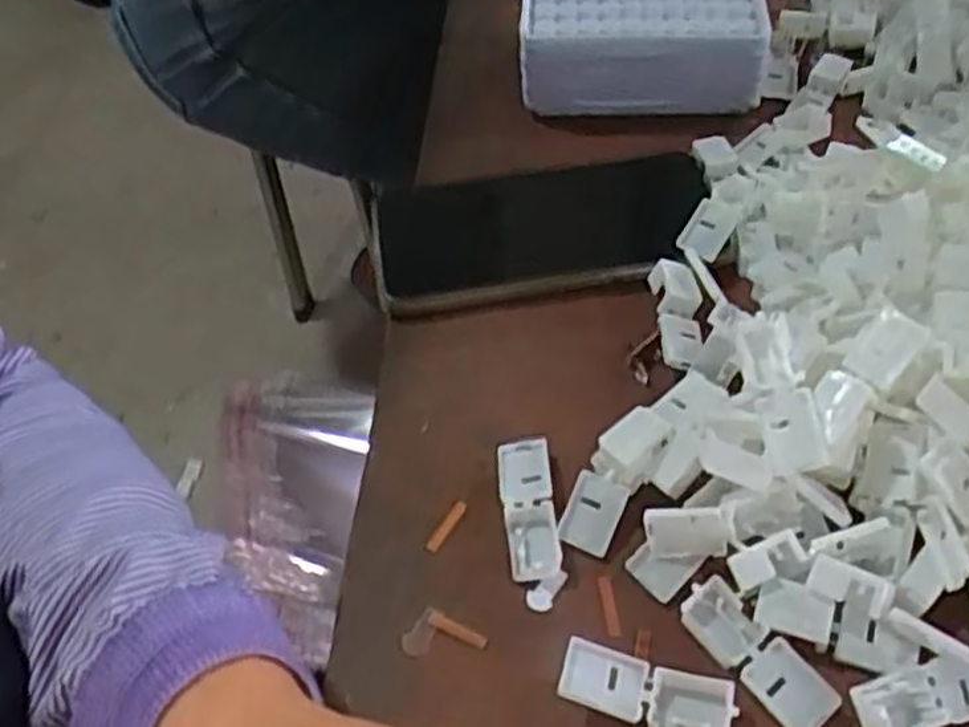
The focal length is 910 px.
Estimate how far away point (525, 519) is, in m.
0.339
